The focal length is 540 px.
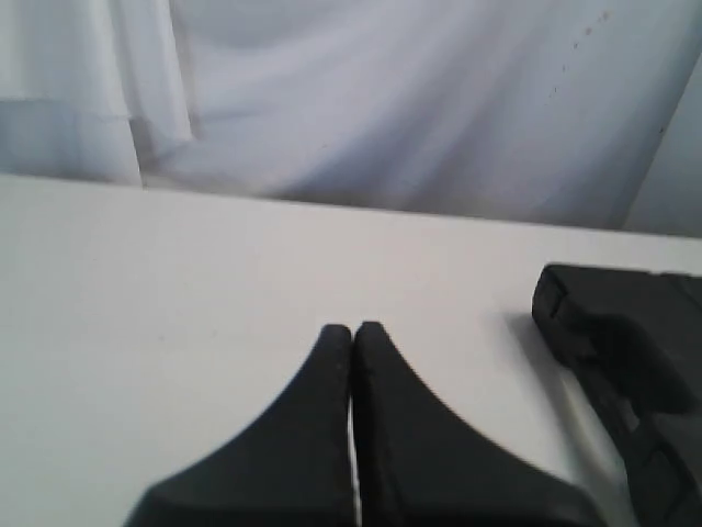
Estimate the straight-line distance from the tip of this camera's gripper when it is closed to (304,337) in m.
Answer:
0.343

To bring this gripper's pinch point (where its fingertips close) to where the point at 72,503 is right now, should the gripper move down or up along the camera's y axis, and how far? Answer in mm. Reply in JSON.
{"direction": "down", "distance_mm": 118}

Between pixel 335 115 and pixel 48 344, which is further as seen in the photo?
pixel 335 115

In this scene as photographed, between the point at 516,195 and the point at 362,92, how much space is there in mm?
311

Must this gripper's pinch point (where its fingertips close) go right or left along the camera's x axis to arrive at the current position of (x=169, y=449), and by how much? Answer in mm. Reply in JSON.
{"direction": "left", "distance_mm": 116}

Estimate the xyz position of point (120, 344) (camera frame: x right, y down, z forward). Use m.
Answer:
(-0.183, 0.084, 0.434)

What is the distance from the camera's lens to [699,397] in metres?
0.341

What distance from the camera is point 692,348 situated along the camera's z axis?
0.394m

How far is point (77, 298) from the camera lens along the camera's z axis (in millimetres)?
485

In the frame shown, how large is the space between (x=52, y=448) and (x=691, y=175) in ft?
2.964

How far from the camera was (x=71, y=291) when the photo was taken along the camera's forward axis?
1.619ft

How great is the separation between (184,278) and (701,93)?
0.771 meters

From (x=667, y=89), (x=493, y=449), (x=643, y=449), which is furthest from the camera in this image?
(x=667, y=89)

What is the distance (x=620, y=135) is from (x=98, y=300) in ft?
2.542

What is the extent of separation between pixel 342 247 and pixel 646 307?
11.91 inches

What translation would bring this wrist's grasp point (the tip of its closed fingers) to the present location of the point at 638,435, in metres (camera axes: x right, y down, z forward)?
(0.172, 0.086, 0.208)

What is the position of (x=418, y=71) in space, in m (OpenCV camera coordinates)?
(0.102, -0.245, 0.794)

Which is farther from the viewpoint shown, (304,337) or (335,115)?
(335,115)

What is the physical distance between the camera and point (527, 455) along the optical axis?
14.41 inches

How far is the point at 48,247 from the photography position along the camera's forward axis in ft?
1.836

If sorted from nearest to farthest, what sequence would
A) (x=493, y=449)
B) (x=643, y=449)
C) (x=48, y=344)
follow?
1. (x=493, y=449)
2. (x=643, y=449)
3. (x=48, y=344)

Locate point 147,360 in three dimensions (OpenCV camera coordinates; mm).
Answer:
(-156, 94, 419)

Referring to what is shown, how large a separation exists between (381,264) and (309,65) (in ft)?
1.184

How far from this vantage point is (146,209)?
0.655 m

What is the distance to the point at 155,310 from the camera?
0.477 meters

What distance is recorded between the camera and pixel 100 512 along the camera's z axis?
30.6 cm

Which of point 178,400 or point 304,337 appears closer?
point 178,400
